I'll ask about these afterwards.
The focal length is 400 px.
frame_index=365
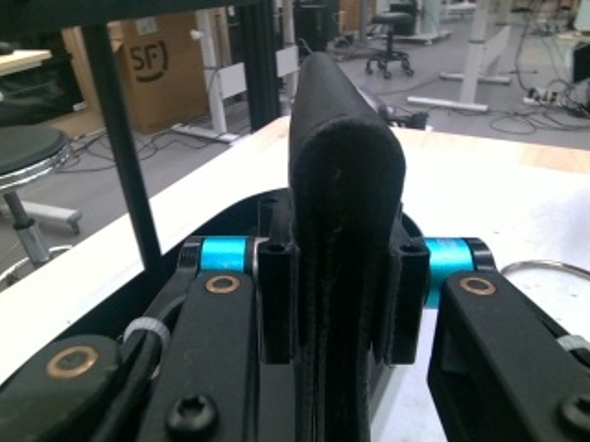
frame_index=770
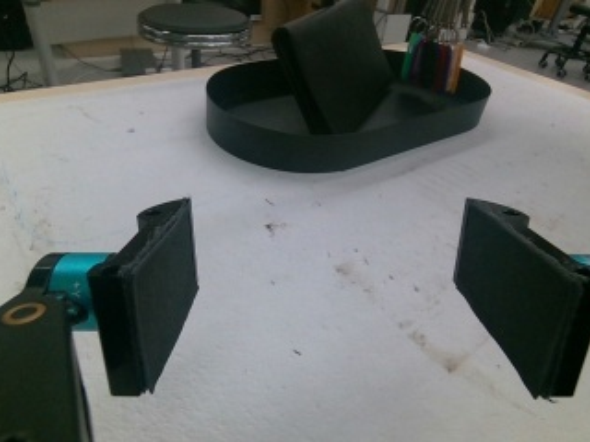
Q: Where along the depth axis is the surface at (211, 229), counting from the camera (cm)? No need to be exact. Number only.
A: 23
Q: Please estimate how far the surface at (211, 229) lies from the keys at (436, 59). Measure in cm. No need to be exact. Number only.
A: 33
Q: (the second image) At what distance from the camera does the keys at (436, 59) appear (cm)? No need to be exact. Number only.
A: 43
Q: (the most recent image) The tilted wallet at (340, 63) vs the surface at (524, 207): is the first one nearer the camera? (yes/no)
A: no
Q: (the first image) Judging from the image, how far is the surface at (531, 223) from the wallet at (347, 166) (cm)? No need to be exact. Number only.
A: 31
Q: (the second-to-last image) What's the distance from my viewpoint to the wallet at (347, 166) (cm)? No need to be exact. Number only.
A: 7
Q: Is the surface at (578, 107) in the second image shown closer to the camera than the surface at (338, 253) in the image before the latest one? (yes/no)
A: no
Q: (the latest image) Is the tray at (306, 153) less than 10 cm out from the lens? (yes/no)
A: no
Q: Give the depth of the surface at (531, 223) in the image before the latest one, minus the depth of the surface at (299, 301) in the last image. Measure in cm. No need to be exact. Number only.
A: 13
